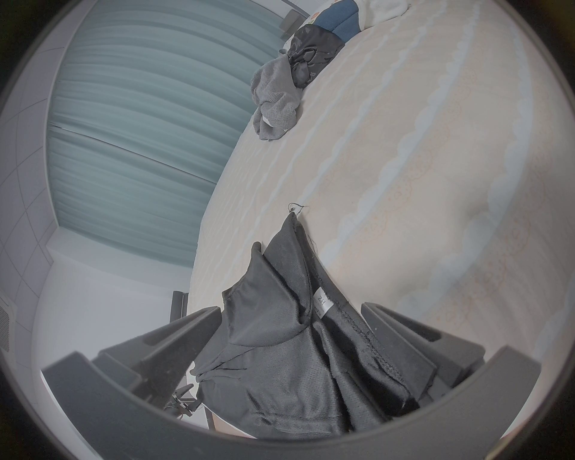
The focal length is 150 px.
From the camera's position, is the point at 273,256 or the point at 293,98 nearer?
the point at 273,256

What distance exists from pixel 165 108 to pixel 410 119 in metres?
1.632

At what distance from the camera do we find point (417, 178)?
0.287ft

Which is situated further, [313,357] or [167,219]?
[167,219]

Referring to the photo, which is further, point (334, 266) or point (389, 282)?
point (334, 266)

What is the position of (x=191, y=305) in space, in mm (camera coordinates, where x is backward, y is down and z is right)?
(-722, 413, -530)

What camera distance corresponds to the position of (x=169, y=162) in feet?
3.891

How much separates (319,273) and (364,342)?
6.7cm

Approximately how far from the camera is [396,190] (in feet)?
0.327

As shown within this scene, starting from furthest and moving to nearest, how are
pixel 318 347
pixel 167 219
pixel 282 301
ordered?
pixel 167 219
pixel 282 301
pixel 318 347

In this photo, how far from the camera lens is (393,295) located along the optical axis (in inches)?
3.29

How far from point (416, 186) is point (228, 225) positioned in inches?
17.47

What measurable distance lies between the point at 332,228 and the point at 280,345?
0.412ft

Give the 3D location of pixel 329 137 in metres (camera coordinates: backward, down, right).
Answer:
(-0.181, -0.120, 0.055)

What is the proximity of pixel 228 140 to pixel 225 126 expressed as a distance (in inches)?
4.87

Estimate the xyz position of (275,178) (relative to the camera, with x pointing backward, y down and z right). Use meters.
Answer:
(-0.275, -0.094, -0.021)

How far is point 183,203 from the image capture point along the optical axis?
4.987 ft

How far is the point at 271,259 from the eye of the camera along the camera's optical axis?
0.189 meters

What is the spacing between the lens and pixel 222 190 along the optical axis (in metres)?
0.822

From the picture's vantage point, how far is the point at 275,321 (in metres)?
0.139

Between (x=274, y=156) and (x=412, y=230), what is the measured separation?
0.977ft

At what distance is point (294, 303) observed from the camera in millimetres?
132

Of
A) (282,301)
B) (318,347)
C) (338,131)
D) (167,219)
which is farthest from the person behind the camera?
(167,219)
